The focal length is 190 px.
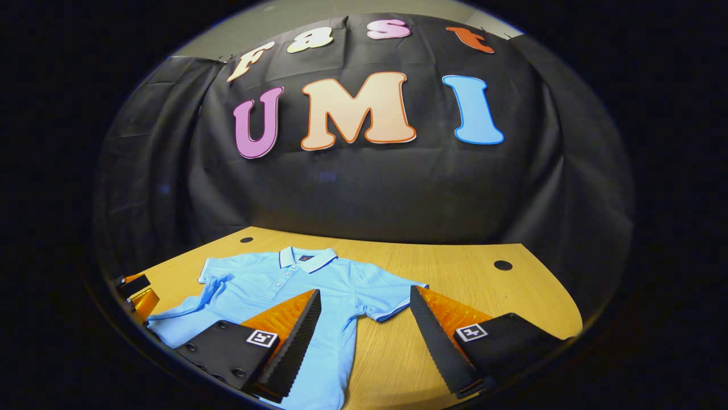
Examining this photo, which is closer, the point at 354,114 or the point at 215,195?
the point at 354,114

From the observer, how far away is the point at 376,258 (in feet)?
1.623

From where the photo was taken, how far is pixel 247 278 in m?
0.366

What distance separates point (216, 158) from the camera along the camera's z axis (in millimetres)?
628

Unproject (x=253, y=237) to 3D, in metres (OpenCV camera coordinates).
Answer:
(-0.454, 0.125, 0.636)

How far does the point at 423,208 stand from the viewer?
1.814 ft

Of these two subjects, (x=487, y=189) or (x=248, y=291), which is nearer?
(x=248, y=291)

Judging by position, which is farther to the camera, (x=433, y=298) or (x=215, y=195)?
(x=215, y=195)

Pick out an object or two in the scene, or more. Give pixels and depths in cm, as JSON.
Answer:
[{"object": "table", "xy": [455, 268], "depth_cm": 39.9}, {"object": "wooden desk", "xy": [484, 290], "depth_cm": 29.6}]

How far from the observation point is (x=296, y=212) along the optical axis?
660 mm

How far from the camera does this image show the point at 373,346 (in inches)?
8.06

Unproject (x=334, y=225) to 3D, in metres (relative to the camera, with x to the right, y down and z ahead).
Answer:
(-0.109, 0.063, 0.648)

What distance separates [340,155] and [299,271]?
410 millimetres

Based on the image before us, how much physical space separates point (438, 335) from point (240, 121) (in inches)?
35.55

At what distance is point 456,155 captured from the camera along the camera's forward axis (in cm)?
47.6

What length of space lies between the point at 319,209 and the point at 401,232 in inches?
11.76

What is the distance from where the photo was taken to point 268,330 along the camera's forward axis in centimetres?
7.0

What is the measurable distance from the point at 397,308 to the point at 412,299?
0.583 feet
